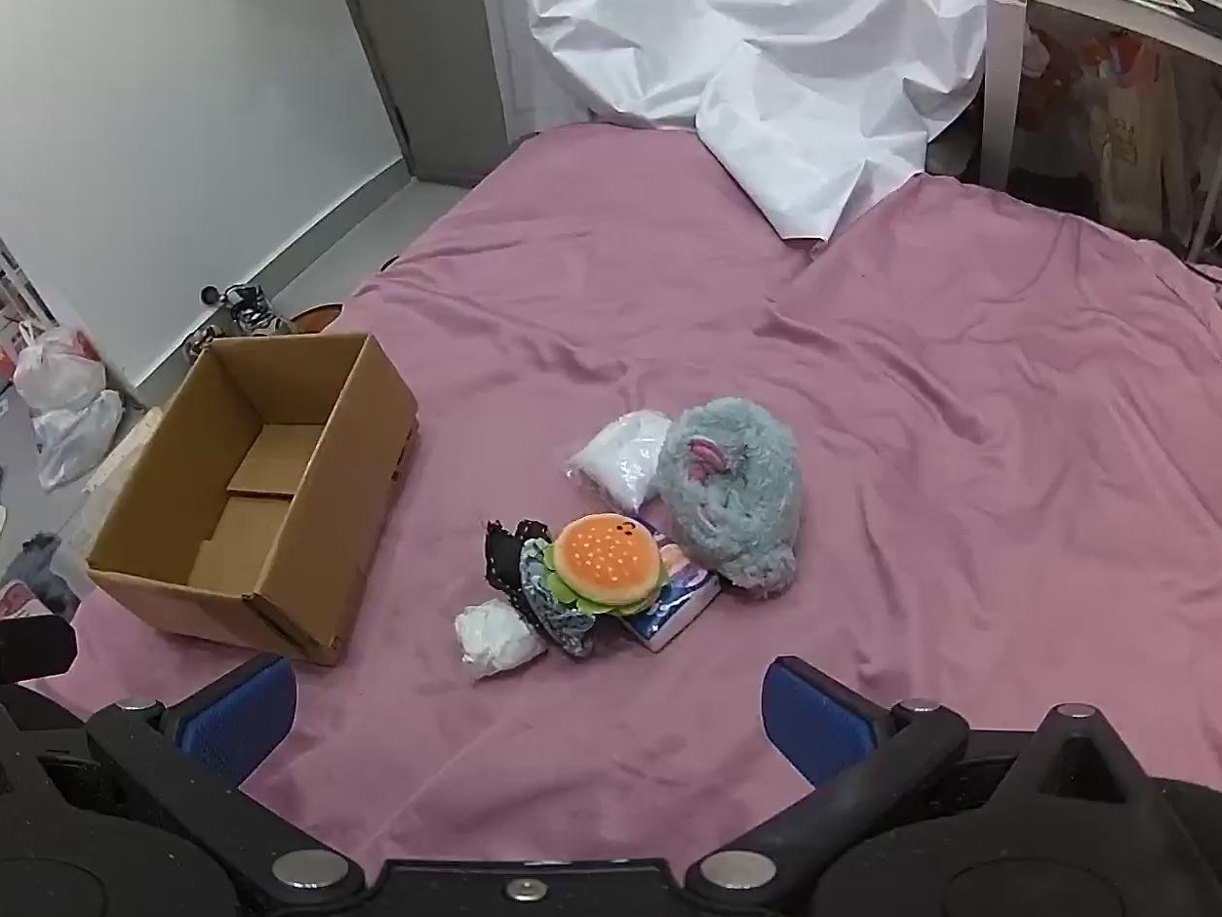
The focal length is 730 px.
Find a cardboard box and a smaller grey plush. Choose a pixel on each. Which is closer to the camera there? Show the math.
Cardboard box: pixel (243, 530), depth ~ 50.4 cm
Smaller grey plush: pixel (730, 486), depth ~ 35.0 cm
Compare the depths: 35.0 < 50.4
Answer: smaller grey plush
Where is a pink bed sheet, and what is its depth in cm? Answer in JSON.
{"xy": [1044, 490], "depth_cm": 34.6}
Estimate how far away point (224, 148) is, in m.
1.334
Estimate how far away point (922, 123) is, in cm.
61.5
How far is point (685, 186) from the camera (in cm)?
62.6
